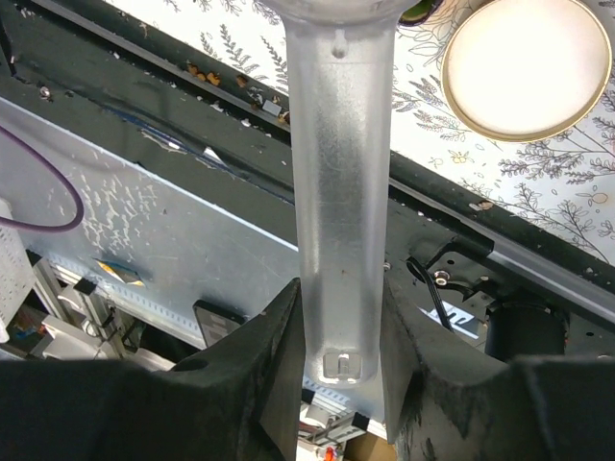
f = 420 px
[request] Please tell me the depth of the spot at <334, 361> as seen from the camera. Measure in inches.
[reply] Looks like 5.1 in.
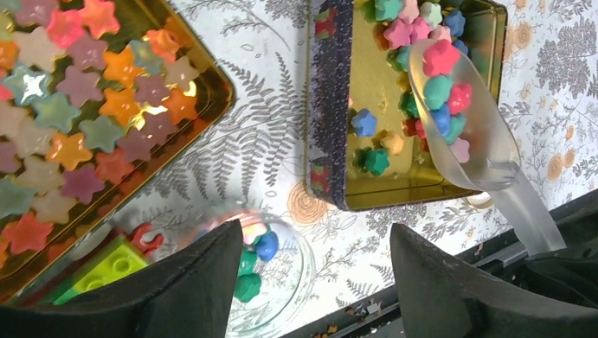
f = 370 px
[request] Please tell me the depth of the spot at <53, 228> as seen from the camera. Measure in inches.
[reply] Looks like 8.6 in.
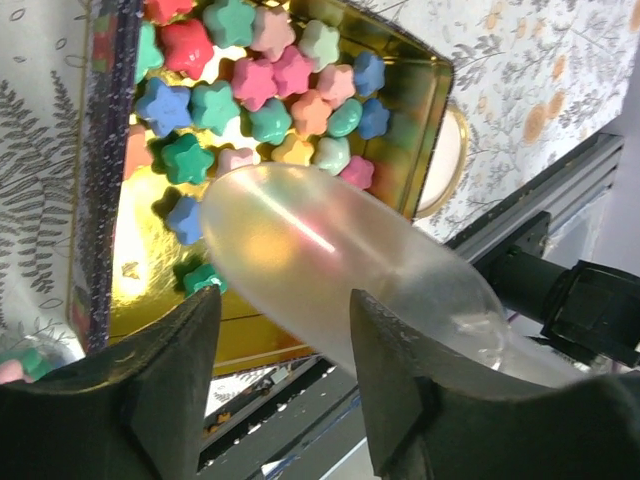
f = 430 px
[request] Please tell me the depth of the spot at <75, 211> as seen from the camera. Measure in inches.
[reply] Looks like 7.0 in.
